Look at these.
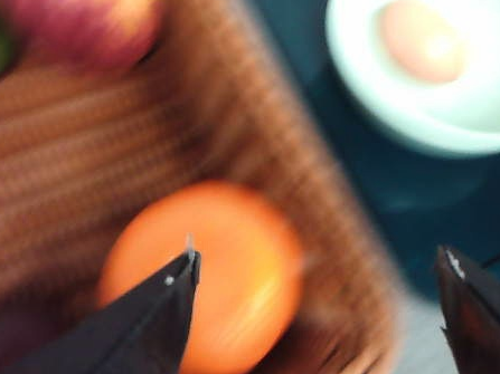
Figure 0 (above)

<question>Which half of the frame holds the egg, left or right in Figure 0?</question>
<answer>right</answer>
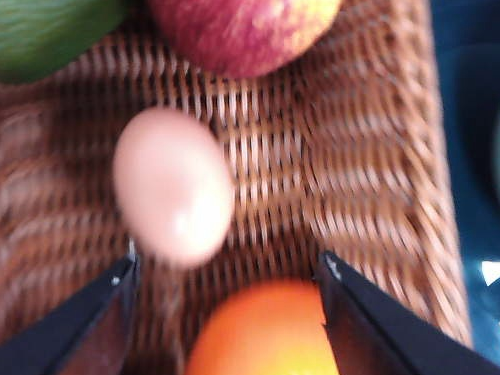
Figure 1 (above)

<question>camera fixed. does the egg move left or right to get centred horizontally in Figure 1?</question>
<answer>right</answer>
